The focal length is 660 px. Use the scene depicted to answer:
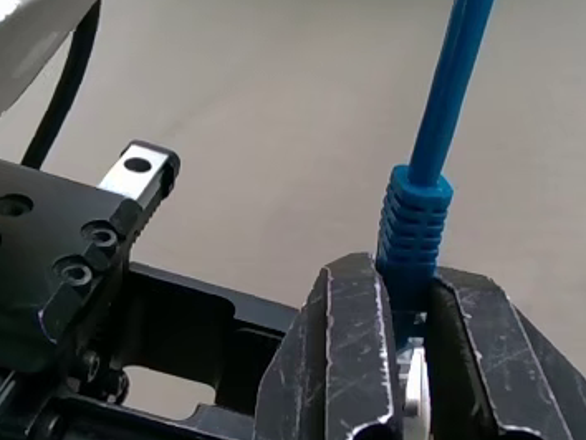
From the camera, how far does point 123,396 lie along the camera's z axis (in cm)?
13.1

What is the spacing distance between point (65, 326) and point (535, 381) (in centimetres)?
6.6

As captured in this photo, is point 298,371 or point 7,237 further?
point 7,237

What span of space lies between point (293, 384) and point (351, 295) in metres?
0.02

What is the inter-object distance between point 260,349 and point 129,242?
0.03m

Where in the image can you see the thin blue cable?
(477,22)

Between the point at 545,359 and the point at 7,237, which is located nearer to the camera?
the point at 545,359

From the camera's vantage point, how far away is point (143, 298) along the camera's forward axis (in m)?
0.13

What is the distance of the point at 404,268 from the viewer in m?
0.09

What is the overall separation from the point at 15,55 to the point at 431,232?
0.06 metres

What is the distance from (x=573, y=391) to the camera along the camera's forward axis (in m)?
0.07

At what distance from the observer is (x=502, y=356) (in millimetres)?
69

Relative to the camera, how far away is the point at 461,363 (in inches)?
2.76

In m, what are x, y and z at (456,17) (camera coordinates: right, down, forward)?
(0.018, -0.023, 0.073)

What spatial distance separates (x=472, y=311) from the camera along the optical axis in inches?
3.04

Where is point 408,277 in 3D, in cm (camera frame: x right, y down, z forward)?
(1.5, 0.8, 8.7)

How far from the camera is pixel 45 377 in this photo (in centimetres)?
10.0

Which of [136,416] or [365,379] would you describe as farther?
[136,416]
